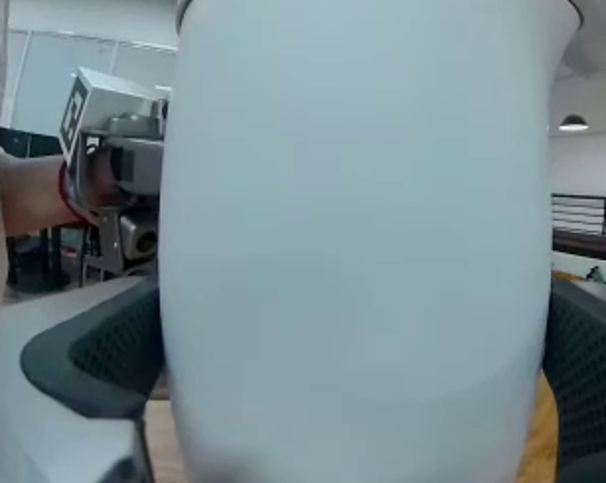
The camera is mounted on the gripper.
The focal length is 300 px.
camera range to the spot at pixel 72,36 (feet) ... 7.8
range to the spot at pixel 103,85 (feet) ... 0.6
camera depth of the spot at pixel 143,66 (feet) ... 8.9
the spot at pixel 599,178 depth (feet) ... 13.1
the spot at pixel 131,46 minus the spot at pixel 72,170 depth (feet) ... 7.9
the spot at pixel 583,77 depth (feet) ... 11.9
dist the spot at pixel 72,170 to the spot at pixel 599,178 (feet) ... 22.5
